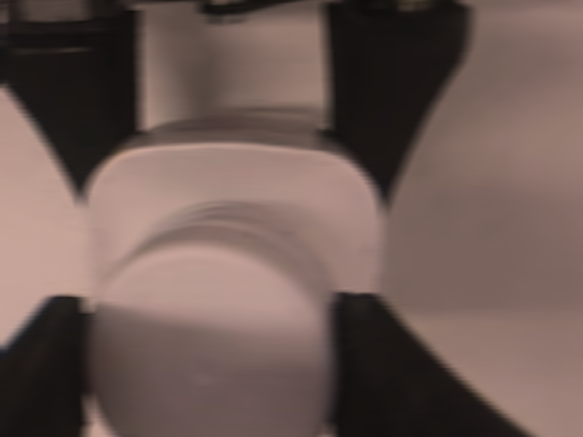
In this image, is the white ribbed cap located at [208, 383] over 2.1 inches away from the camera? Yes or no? Yes.
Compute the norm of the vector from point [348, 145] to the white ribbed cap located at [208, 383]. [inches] 3 inches.
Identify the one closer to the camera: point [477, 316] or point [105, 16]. Point [105, 16].
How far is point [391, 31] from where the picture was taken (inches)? 6 inches.
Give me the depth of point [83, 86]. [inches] 6 inches.
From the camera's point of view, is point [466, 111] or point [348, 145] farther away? Point [466, 111].
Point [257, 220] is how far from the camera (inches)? 5 inches.
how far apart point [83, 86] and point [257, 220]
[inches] 2 inches.
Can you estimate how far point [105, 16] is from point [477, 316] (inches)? 6 inches.
